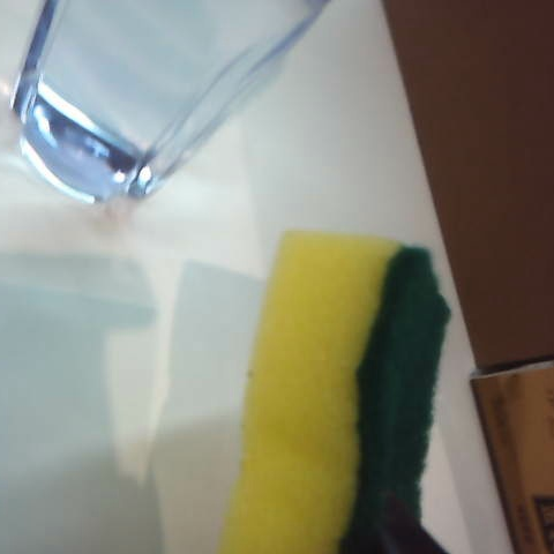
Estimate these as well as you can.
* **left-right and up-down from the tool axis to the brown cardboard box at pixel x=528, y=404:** right: 148 mm, down: 87 mm
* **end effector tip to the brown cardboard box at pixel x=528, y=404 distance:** 209 mm
